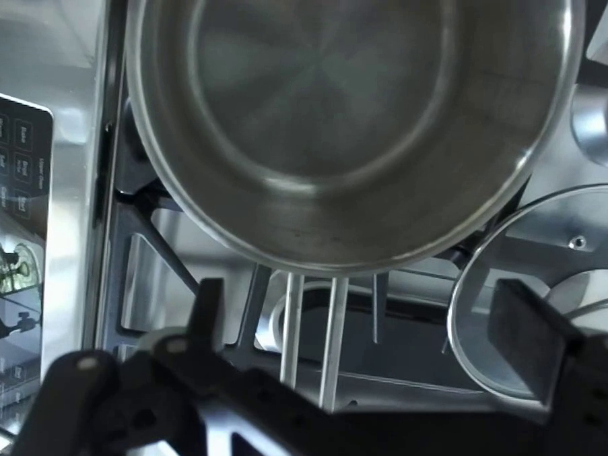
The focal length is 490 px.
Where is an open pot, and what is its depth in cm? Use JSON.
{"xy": [340, 135], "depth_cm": 29.1}
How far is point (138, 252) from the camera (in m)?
0.341
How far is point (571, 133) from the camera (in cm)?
37.4
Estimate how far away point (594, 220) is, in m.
0.335
